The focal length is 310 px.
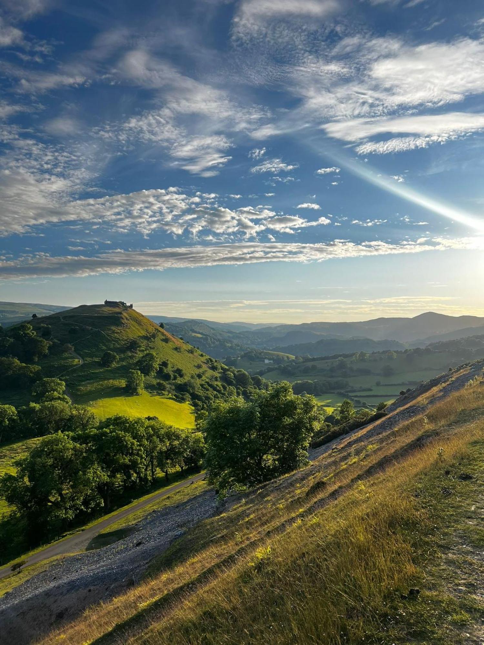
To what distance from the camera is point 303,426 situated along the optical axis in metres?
39.2

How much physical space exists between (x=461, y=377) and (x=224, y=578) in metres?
51.4

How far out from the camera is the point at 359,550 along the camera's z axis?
27.2 ft

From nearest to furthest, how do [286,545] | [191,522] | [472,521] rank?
[472,521] → [286,545] → [191,522]

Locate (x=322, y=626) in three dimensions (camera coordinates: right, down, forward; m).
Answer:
(1.64, 6.22, 6.29)

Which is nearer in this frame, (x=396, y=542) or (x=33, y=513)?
(x=396, y=542)

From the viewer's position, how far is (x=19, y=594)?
31984 millimetres

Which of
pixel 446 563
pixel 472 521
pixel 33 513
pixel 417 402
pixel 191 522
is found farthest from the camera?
pixel 33 513

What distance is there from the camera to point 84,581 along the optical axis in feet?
88.6

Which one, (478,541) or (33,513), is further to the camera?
(33,513)

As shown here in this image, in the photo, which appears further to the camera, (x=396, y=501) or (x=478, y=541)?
(x=396, y=501)

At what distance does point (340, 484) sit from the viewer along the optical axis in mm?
19172

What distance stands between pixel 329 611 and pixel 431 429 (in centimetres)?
1973

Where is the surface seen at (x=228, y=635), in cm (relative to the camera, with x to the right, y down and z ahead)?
(-34, 786, 773)

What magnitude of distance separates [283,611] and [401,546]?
339 centimetres

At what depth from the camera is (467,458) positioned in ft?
44.5

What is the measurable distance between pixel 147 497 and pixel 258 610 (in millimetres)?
74660

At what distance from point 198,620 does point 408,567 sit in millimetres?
6396

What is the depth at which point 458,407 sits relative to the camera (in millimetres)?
26531

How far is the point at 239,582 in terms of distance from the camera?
9.98 metres

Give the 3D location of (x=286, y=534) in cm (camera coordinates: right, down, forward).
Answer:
(188, 893, 1294)

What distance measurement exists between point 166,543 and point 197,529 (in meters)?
4.98

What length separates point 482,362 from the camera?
6184 centimetres
